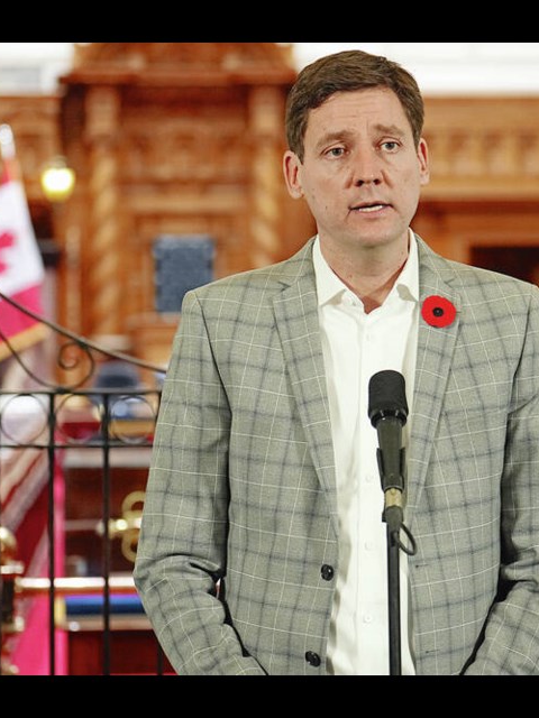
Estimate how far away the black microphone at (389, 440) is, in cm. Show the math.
Opposite edges: (388, 369), (387, 523)
Physical size across the line of sight ≈ 15.5 cm
Size in the image = √((388 − 387)² + (523 − 369)²) = 154 px
Focal length ≈ 2240 px
Depth = focal length × physical size ÷ size in the image = 2240 × 15.5 ÷ 154 = 225.5 cm
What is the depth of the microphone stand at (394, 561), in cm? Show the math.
Opposite edges: (391, 454), (401, 672)
Physical size across the line of sight ≈ 21.7 cm
Size in the image = √((401 − 391)² + (672 − 454)²) = 218 px
Depth = focal length × physical size ÷ size in the image = 2240 × 21.7 ÷ 218 = 223.0 cm
